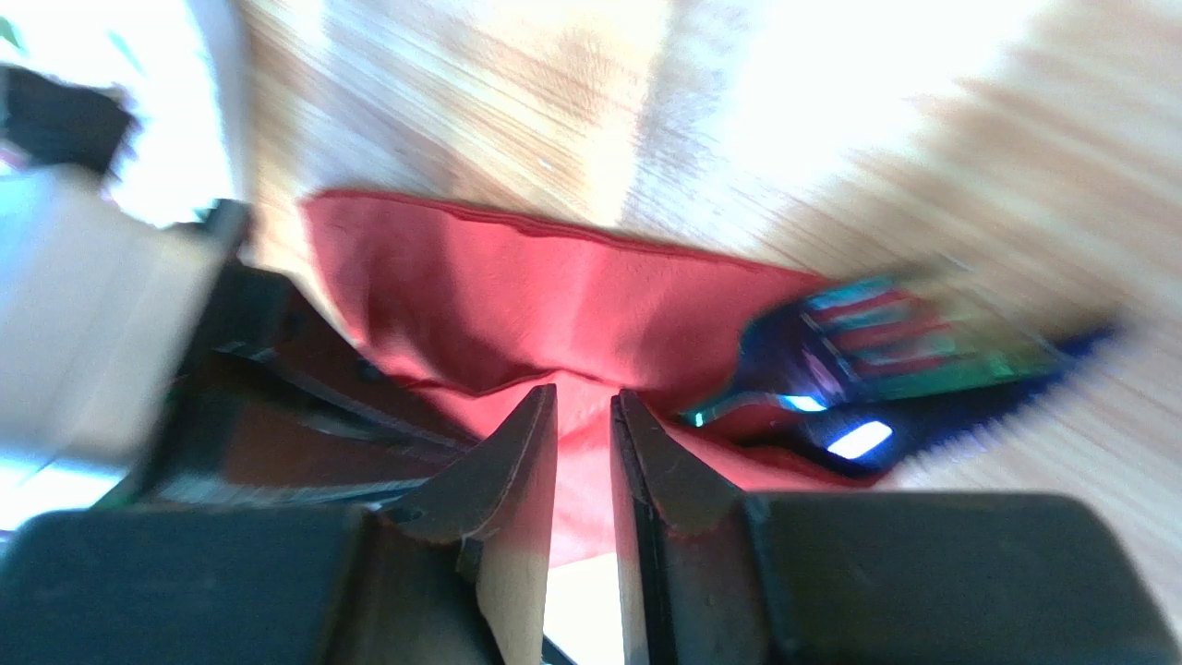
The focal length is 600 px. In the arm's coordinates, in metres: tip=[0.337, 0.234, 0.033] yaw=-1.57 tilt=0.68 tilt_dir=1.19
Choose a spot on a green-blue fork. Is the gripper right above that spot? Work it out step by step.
Green-blue fork: pixel (781, 354)
Going straight down, the gripper lands at: (615, 366)
Offset right in the picture: about 0.042 m
Offset up in the picture: about 0.025 m
Picture right, in the arm's axes = (cos(yaw), sin(yaw)) = (cos(-1.57), sin(-1.57)) = (0.001, -1.000)
Picture up, in the arm's axes = (-sin(yaw), cos(yaw)) = (1.000, 0.001)
Move = offset right * picture right + offset up * picture up = 0.042 * (0.001, -1.000) + 0.025 * (1.000, 0.001) = (0.025, -0.042) m
New position = tip + move = (0.337, 0.234) + (0.025, -0.042) = (0.362, 0.192) m
Distance to move = sqrt(0.025^2 + (-0.042)^2) = 0.049 m
Lined up (within 0.02 m)? 0.049 >= 0.02, so no
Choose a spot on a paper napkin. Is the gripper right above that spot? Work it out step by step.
Paper napkin: pixel (555, 298)
Going straight down, the gripper lands at: (615, 366)
Offset right in the picture: about -0.021 m
Offset up in the picture: about 0.013 m
Picture right, in the arm's axes = (cos(yaw), sin(yaw)) = (cos(-1.57), sin(-1.57)) = (0.001, -1.000)
Picture up, in the arm's axes = (-sin(yaw), cos(yaw)) = (1.000, 0.001)
Move = offset right * picture right + offset up * picture up = -0.021 * (0.001, -1.000) + 0.013 * (1.000, 0.001) = (0.013, 0.021) m
New position = tip + move = (0.337, 0.234) + (0.013, 0.021) = (0.350, 0.255) m
Distance to move = sqrt(0.013^2 + 0.021^2) = 0.025 m
Lined up (within 0.02 m)? 0.025 >= 0.02, so no
